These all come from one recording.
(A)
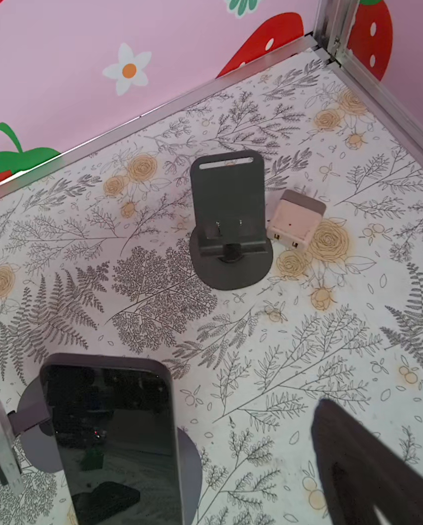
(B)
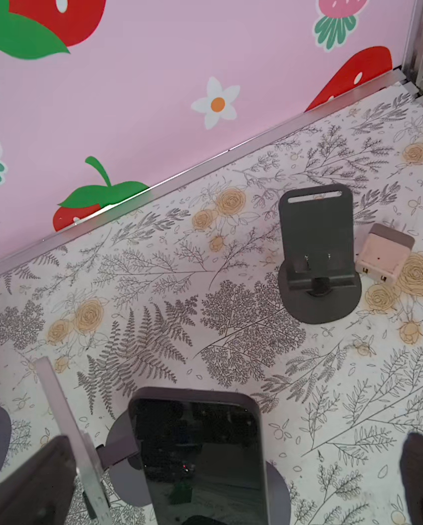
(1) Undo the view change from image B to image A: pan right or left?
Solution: left
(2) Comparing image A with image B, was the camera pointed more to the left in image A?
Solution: no
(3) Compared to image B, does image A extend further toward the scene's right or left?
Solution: right
